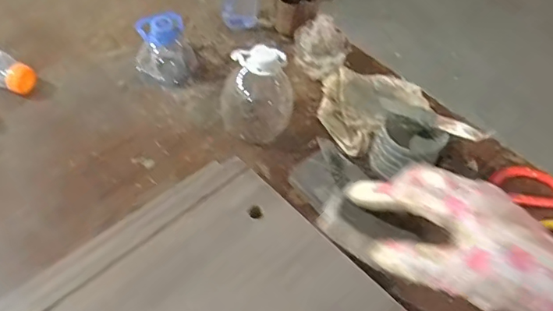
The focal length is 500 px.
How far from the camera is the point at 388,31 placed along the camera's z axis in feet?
6.69

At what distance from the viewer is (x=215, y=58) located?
740 millimetres

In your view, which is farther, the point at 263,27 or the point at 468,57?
the point at 468,57

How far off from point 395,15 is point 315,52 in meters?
1.47

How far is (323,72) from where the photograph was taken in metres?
0.73

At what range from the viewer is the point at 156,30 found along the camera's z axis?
659mm

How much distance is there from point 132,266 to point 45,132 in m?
0.31

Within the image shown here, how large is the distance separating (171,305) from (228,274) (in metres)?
0.05

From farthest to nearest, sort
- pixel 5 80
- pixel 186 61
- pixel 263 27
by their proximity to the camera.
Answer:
1. pixel 263 27
2. pixel 186 61
3. pixel 5 80

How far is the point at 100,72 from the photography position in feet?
2.29

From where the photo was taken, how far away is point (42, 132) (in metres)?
0.62

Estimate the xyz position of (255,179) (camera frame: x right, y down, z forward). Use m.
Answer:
(-0.021, 0.022, 0.474)

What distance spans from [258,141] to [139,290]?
308 mm

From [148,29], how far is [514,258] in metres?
0.52

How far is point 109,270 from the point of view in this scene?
39.6 centimetres

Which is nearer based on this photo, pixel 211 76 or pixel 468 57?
pixel 211 76

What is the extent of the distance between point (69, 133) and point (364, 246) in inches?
17.02

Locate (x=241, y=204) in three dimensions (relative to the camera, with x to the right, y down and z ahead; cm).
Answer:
(-3.3, 4.4, 45.7)

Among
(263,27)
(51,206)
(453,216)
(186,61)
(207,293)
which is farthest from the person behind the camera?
(263,27)

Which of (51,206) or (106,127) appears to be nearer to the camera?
(51,206)

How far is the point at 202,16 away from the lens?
80.1cm

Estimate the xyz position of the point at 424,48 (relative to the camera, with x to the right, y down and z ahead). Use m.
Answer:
(0.536, -0.396, 1.906)

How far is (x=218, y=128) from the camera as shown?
0.66 m
